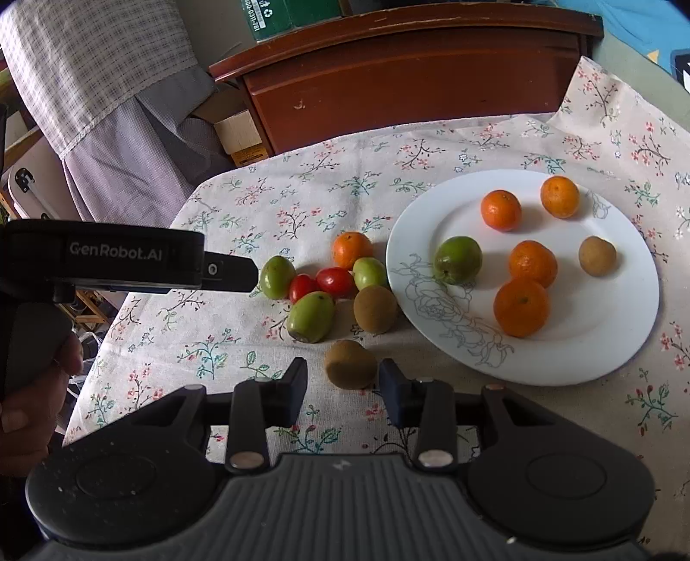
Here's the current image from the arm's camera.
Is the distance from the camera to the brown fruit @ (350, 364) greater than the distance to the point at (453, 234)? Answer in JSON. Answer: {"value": false}
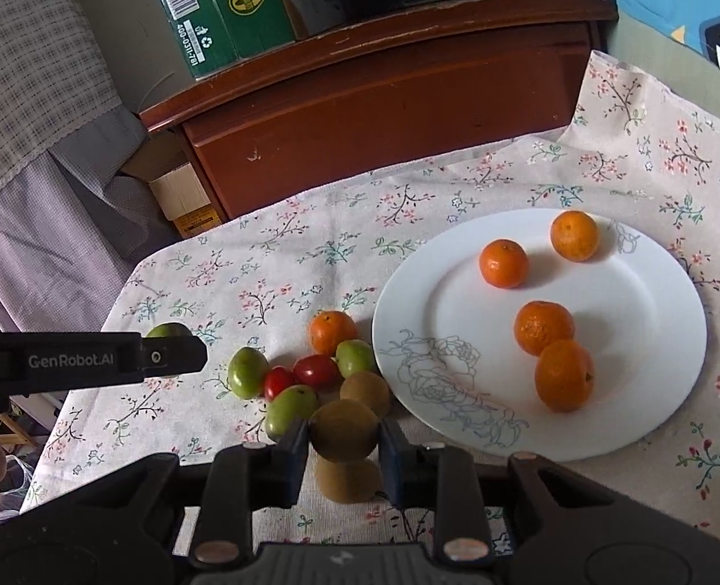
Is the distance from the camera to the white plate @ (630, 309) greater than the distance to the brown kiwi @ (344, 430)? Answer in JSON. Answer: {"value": true}
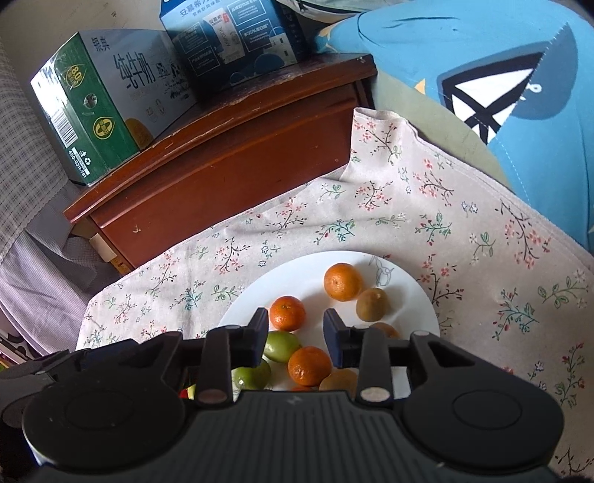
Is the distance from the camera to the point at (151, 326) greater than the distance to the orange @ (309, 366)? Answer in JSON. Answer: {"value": true}
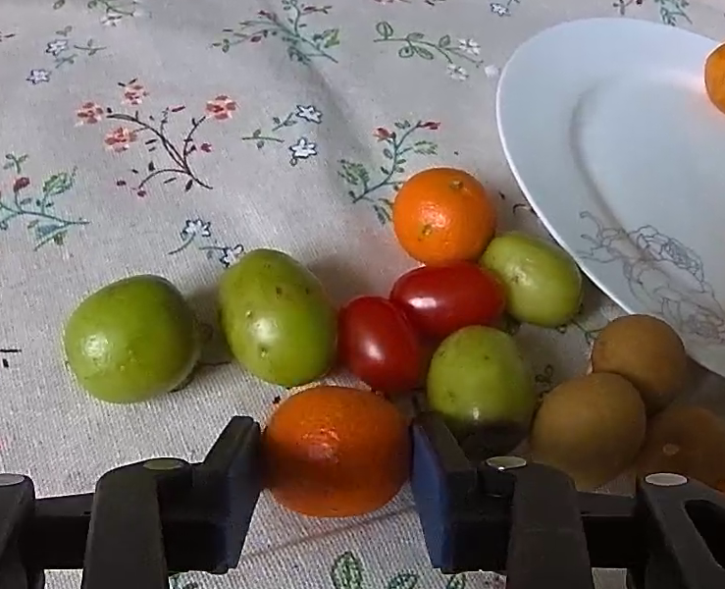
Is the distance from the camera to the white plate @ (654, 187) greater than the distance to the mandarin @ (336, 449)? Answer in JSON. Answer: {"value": true}
